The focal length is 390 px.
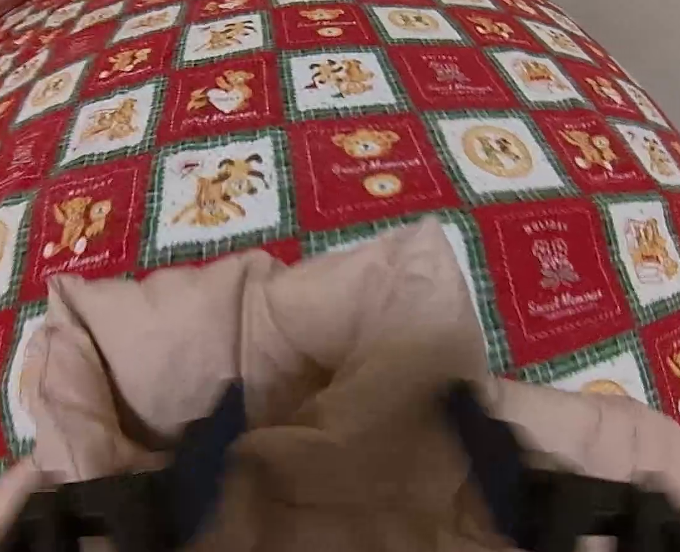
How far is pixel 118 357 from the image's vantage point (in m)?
0.126

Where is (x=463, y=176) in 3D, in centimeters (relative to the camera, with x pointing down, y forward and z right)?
(-6.4, 23.5, 7.9)

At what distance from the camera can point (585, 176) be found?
9.64 inches

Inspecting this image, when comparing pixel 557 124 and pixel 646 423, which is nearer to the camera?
pixel 646 423

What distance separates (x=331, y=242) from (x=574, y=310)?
5.66 inches

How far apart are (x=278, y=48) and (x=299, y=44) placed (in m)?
0.019

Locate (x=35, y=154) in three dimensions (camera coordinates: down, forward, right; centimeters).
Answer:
(-10.6, 24.3, -25.6)

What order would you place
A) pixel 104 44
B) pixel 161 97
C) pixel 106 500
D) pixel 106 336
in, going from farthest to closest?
1. pixel 104 44
2. pixel 161 97
3. pixel 106 336
4. pixel 106 500

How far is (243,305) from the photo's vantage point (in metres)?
0.136

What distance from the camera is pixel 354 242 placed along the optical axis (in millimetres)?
207

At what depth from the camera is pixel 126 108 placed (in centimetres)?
26.2

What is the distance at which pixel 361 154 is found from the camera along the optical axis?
0.784 feet

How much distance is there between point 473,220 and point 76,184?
0.871ft

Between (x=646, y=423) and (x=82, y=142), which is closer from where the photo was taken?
(x=646, y=423)

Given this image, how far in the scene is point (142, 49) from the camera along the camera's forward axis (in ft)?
1.009

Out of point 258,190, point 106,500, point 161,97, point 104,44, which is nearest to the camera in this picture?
point 106,500

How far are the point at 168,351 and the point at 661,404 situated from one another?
26.1cm

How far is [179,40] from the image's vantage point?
31.2 cm

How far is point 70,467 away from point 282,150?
0.685ft

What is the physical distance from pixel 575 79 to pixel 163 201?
39.9cm

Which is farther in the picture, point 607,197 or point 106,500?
point 607,197

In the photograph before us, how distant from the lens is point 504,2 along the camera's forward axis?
1.322 ft

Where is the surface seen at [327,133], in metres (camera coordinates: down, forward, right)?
(-0.095, 0.247, -0.008)
